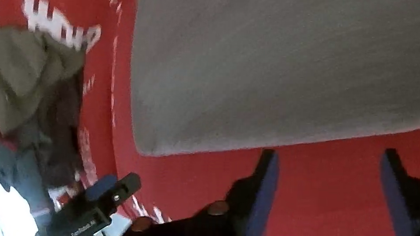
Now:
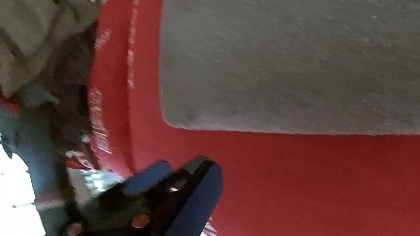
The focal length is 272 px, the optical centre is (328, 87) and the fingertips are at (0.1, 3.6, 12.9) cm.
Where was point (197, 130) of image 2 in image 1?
[161, 156]
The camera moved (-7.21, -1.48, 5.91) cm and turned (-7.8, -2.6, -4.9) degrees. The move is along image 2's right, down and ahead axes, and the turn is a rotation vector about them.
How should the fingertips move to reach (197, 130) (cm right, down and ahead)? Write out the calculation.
Same point in image 1: (161, 156)
Lens distortion: too large to triangulate
Estimated depth ≈ 23.7 cm
Right of the camera ≈ -12.6 cm
Down from the camera ≈ 4.1 cm
Offset = (right, down, depth) - fingertips = (-12.6, 4.1, 23.7) - (0.1, 3.6, 12.9) = (-12.7, 0.5, 10.8) cm
Would the fingertips close on that exact spot? no
